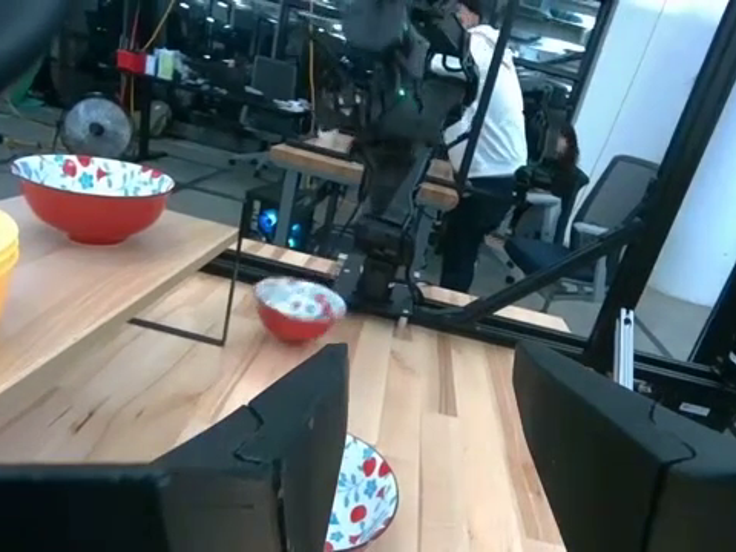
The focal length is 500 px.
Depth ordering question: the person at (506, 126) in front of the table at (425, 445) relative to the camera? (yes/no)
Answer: No
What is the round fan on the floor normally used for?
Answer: It is used to move air and cool a space.
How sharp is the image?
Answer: Slightly blurry and soft.
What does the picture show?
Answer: A robot gripper's view of a wooden work surface with patterned red bowls, with another robot arm and a cluttered workspace behind it.
